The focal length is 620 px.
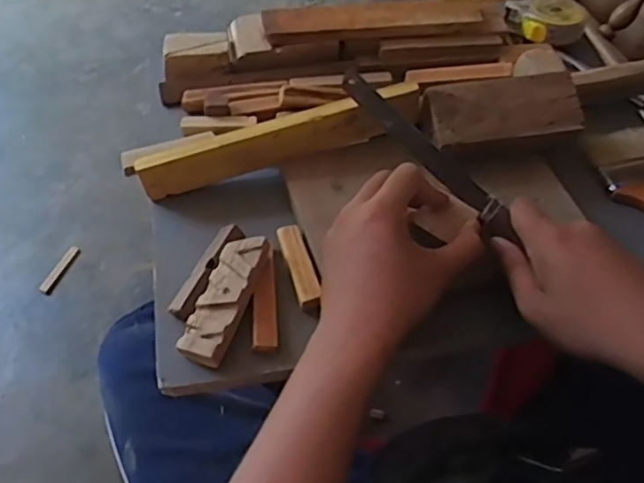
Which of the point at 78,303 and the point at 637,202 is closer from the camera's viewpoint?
the point at 637,202

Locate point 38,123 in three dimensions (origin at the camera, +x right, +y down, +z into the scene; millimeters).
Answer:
(-623, -260, 1334)

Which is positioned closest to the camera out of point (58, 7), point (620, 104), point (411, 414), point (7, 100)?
point (620, 104)

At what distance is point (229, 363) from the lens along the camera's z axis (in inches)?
17.62

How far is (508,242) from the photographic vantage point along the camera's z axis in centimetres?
45.4

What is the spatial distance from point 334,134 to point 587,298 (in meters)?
0.247

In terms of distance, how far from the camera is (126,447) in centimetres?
61.5

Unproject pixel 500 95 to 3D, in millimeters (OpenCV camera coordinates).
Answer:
(149, -123, 530)

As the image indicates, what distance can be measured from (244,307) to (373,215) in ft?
0.395

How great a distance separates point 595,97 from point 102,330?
2.702ft

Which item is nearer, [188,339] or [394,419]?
[188,339]

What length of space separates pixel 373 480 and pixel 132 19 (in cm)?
135.4

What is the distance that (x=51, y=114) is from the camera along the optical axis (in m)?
1.349

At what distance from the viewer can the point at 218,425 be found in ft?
1.948

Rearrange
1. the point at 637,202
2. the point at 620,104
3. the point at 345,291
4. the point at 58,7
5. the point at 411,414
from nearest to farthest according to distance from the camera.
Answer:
the point at 345,291 → the point at 637,202 → the point at 620,104 → the point at 411,414 → the point at 58,7

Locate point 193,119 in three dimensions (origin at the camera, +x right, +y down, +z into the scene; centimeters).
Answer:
(-12.1, -11.5, 57.8)

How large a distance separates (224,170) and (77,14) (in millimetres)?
1231

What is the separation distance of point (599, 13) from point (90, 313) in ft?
3.293

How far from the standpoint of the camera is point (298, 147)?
534mm

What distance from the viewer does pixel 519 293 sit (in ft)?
1.392

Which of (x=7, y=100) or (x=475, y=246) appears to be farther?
(x=7, y=100)

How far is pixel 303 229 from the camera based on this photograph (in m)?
0.496

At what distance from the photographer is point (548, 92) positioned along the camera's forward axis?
1.732 feet
